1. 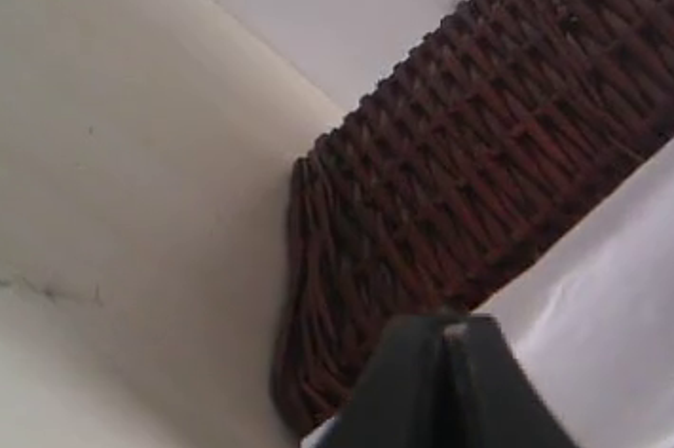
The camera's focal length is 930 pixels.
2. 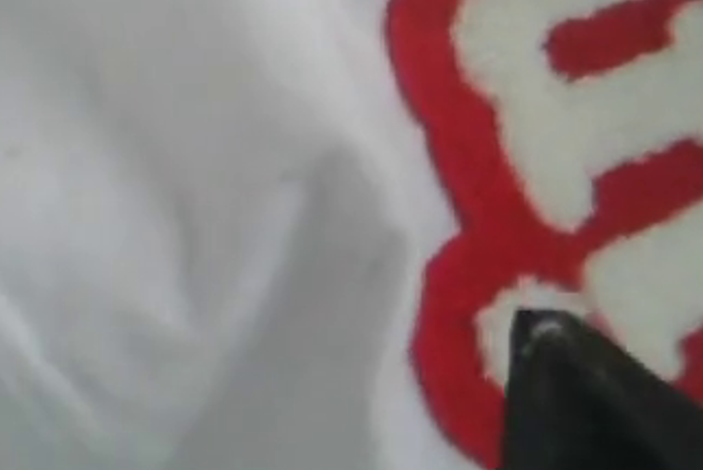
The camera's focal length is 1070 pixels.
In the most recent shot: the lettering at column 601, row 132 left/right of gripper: Right.
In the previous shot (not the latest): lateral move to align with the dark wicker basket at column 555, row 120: 4.8 cm right.
